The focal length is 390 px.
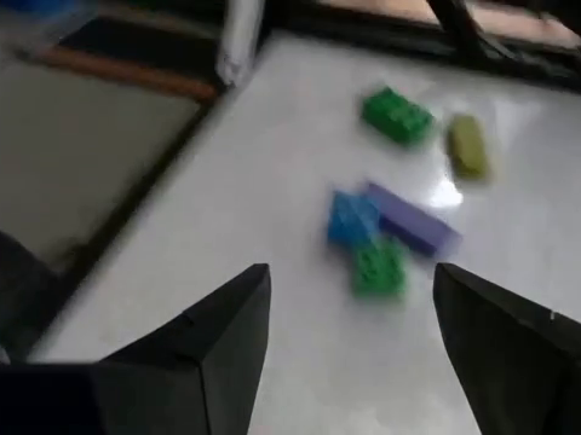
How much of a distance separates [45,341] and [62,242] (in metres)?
0.069

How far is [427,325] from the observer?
0.765ft

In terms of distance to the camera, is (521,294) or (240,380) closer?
(240,380)

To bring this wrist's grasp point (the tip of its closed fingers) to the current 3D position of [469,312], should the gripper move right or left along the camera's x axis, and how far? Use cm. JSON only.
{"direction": "right", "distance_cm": 2.2}

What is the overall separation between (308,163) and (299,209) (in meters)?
0.051

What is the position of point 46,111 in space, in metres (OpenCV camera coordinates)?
(-0.215, -0.094, 0.358)

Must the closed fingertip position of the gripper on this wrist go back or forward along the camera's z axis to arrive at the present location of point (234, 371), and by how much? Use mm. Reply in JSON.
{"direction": "back", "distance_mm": 32}

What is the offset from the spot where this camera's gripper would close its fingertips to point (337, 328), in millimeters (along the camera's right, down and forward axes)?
(11, 47, 124)

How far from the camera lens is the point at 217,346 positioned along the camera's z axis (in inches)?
2.66

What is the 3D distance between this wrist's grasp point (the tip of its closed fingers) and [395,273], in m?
0.144

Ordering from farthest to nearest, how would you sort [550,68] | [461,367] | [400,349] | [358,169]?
[550,68] > [358,169] > [400,349] > [461,367]

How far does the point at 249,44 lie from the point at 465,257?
294mm

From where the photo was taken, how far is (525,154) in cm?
33.8

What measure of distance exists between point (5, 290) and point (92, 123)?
6.42 inches

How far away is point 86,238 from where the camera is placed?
0.270 m

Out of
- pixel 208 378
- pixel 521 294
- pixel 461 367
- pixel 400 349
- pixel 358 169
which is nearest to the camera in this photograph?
pixel 208 378

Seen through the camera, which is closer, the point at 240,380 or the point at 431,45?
the point at 240,380

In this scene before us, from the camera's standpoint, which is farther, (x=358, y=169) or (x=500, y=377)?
(x=358, y=169)

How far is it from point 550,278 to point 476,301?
22.5 cm

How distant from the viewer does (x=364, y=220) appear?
0.853 feet

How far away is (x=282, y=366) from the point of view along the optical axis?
0.713 ft

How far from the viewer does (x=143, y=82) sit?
1.280 ft

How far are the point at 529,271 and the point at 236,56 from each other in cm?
32.5

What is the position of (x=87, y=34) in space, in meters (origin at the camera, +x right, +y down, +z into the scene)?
(-0.226, -0.205, 0.450)

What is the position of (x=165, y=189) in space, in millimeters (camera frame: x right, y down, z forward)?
(-94, -21, 301)

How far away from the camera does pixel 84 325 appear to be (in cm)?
23.1

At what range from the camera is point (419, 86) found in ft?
1.324
